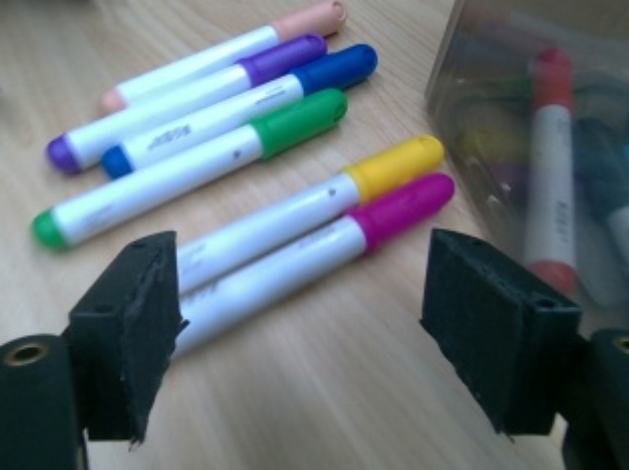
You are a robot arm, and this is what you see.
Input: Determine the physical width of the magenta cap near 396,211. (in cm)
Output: 1.4cm.
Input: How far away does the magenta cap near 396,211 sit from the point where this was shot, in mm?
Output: 160mm.
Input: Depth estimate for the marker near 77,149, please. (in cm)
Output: 16.5cm.
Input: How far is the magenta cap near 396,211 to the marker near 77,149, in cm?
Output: 12.2cm.
